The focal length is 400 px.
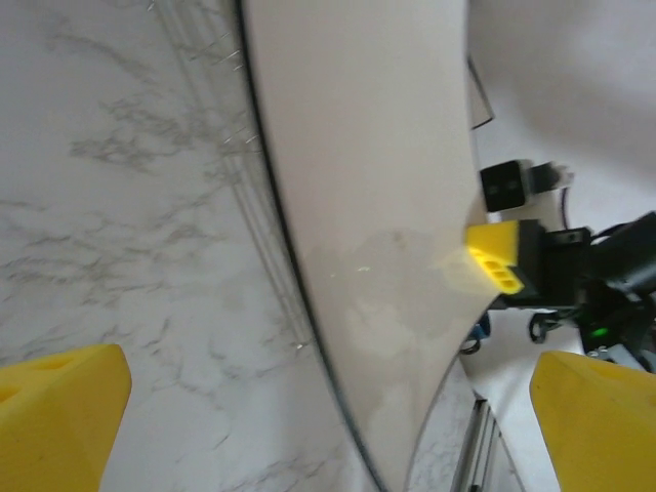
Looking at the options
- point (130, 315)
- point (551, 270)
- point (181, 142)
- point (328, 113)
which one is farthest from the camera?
point (181, 142)

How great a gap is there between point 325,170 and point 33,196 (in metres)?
0.211

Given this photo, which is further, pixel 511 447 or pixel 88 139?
pixel 511 447

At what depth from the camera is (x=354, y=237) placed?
0.168 metres

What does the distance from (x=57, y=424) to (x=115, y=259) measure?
23.1cm

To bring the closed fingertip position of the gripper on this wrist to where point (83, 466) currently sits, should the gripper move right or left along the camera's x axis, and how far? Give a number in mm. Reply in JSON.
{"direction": "left", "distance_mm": 50}

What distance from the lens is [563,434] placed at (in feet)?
0.272

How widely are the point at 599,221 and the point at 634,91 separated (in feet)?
0.669

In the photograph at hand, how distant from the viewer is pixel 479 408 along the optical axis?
2.609ft

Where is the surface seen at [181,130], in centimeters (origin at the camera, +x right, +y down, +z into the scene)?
(-13.5, -10.6, 37.3)

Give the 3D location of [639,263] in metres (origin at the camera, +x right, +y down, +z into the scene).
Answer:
(0.246, 0.015, 0.312)

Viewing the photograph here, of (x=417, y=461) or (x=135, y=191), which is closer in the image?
(x=135, y=191)

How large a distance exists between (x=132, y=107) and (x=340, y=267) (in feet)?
0.905

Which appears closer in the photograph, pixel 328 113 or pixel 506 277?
pixel 328 113

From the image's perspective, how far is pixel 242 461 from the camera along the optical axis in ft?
1.018

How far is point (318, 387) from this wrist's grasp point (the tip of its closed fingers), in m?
0.336

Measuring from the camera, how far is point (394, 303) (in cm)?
19.1

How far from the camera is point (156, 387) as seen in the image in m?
0.275

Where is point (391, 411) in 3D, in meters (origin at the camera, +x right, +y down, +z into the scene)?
(0.028, 0.073, 0.175)

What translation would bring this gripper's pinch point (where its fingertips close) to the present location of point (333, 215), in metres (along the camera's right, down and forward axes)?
(0.002, -0.041, 0.059)

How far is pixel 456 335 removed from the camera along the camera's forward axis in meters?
0.243

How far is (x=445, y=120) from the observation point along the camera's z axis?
256mm

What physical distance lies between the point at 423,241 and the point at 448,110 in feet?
0.304

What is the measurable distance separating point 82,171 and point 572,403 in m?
0.312

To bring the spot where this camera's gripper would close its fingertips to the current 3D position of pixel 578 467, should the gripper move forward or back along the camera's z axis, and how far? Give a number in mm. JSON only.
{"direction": "back", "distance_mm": 17}

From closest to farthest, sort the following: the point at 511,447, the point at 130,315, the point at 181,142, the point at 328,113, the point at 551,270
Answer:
the point at 328,113 → the point at 130,315 → the point at 551,270 → the point at 181,142 → the point at 511,447

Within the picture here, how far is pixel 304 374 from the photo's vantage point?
401 millimetres
